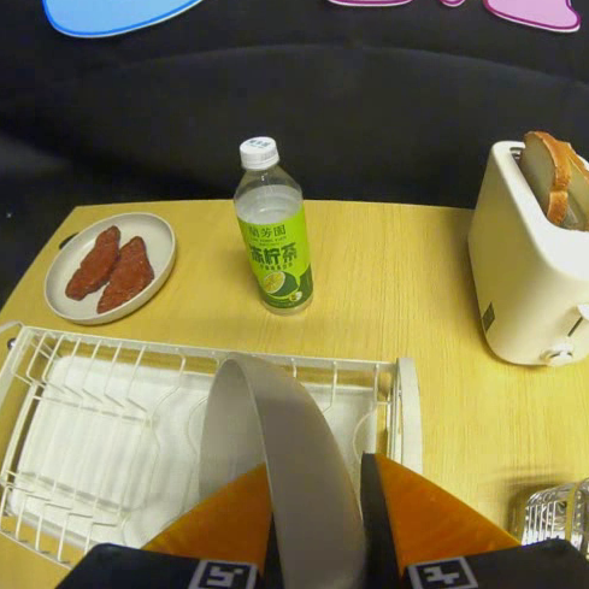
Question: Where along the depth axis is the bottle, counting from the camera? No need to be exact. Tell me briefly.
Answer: About 32cm.

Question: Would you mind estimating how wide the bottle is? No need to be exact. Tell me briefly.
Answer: About 6cm, judging by the image.

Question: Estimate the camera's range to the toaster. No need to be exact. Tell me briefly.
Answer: About 26cm from the camera.

